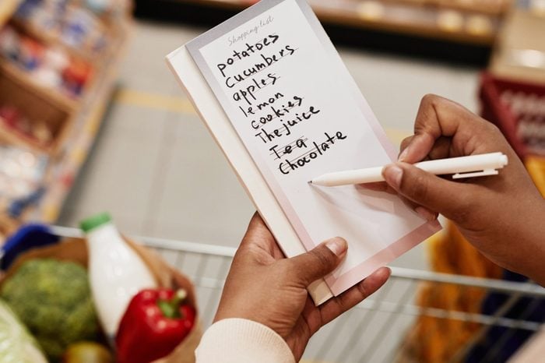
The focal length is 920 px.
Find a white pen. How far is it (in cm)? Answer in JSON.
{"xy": [430, 167], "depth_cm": 65.9}
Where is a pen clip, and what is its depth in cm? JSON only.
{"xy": [475, 174], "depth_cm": 65.9}
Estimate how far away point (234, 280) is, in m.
0.685
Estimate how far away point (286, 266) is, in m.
0.675
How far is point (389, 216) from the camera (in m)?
0.698
